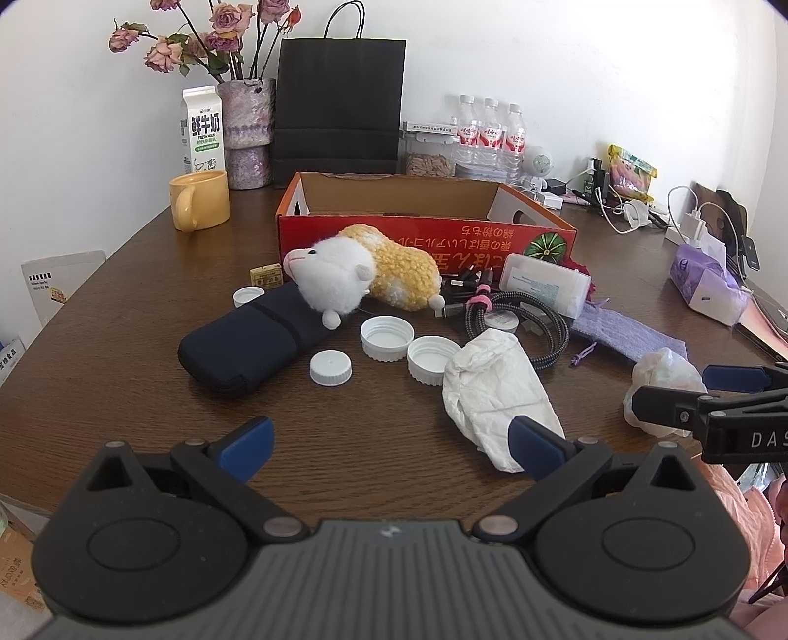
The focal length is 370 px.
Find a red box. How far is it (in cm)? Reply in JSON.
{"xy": [469, 223], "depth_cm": 35.5}
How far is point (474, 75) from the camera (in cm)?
70.4
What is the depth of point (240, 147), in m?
0.64
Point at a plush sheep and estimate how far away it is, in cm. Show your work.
Pixel: (406, 281)
Edges: (377, 299), (403, 246)
Apparent size = √((403 - 377)² + (299 - 246)²) = 59 px
Actual size ≈ 5.1 cm
Depth = focal length × actual size / apparent size = 370 × 5.1 / 59 = 32.0 cm
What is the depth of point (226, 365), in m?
0.22
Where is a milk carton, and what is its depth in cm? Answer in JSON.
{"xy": [201, 130], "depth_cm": 55.8}
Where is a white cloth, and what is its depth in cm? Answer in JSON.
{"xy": [491, 381], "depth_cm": 23.8}
